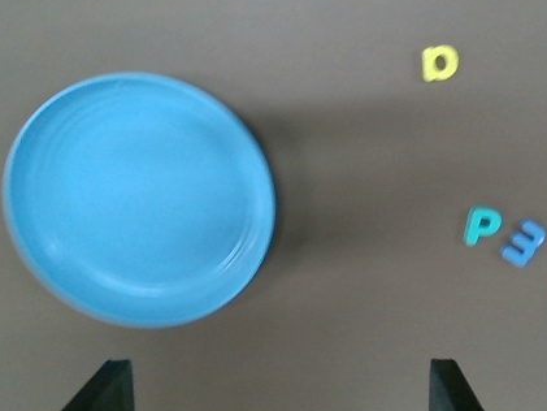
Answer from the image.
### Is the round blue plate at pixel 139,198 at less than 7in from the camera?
no

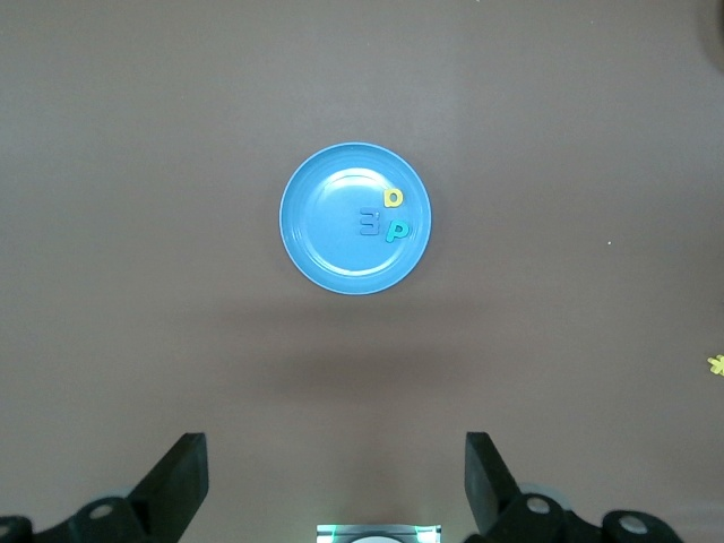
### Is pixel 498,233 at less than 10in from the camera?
no

